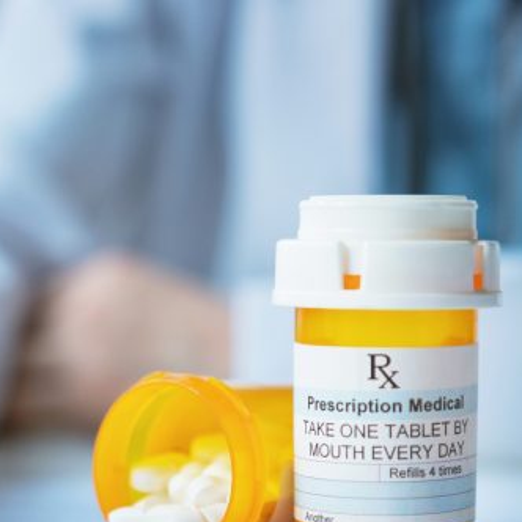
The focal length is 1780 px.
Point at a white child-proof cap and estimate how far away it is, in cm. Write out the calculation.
Location: (387, 255)
Edge pixels: (275, 255), (499, 255)
Apparent size = 499 - 275 = 224 px
True size ≈ 4.7 cm
Depth = focal length * true size / apparent size = 1780 * 4.7 / 224 = 37.3 cm
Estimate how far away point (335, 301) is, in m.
0.372
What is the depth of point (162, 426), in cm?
43.1
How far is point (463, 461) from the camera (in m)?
0.379
